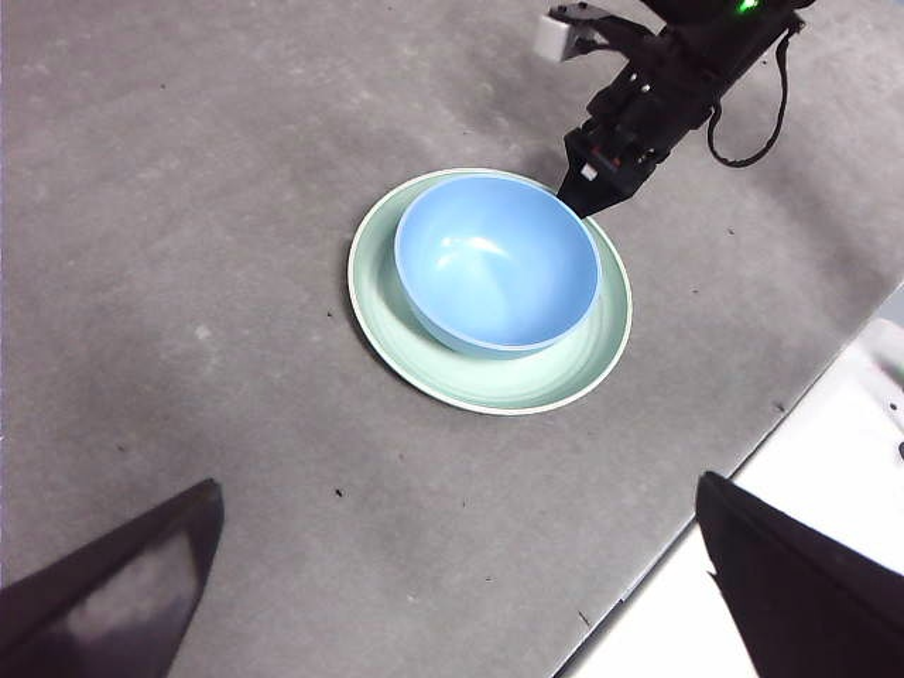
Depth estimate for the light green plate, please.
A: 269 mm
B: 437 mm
B: 437 mm

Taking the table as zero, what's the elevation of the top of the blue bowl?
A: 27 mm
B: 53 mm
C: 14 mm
B: 53 mm

